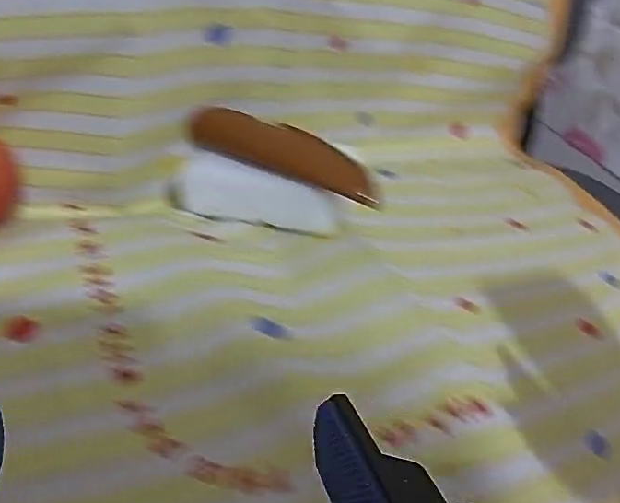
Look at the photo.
closer one (pixel (103,301), pixel (539,18)) = pixel (103,301)
closer one (pixel (263,18), pixel (611,112)) = pixel (263,18)
closer one (pixel (149,182), pixel (422,59)) = pixel (149,182)
viewer distance to pixel (379,324) (metres) = 0.276
pixel (379,324) to pixel (149,182) dist (metres) = 0.187
point-to-point distance pixel (422,59)–pixel (539,18) (metres) = 0.143
